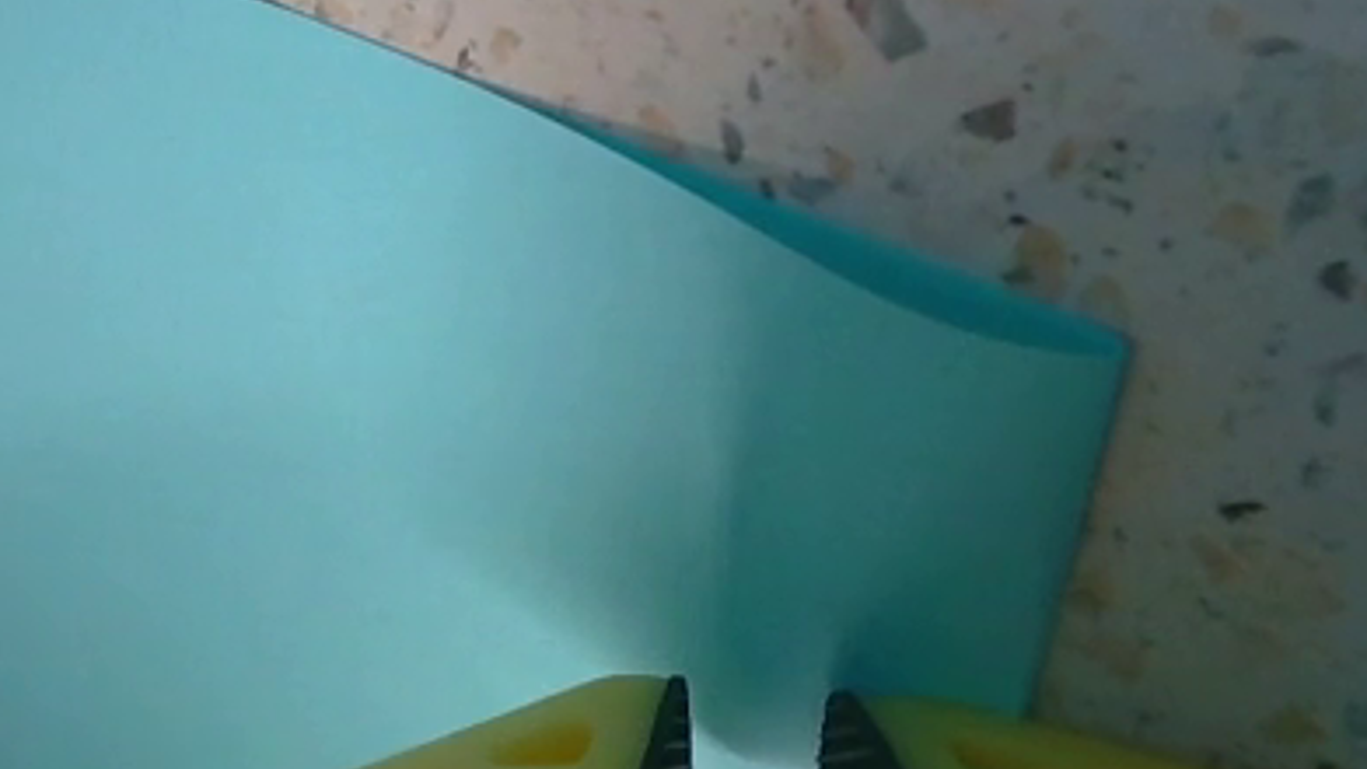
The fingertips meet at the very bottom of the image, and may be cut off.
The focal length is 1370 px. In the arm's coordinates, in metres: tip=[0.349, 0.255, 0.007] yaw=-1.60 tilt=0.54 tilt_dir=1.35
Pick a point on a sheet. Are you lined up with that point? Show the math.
Sheet: at (403, 396)
Spot straight below the gripper: (782, 735)
Offset right in the image ≈ -0.034 m
Offset up in the image ≈ 0.017 m
Image right, in the arm's axes = (cos(yaw), sin(yaw)) = (cos(-1.60), sin(-1.60)) = (-0.029, -1.000)
Image up, in the arm's axes = (-sin(yaw), cos(yaw)) = (1.000, -0.029)
Move = offset right × image right + offset up × image up = -0.034 × (-0.029, -1.000) + 0.017 × (1.000, -0.029) = (0.018, 0.034) m
Target = tip + move = (0.349, 0.255) + (0.018, 0.034) = (0.367, 0.289) m
Length of the move = √(0.018² + 0.034²) = 0.038 m
Lined up (within 0.02 m)? 0.038 ≥ 0.02, so no
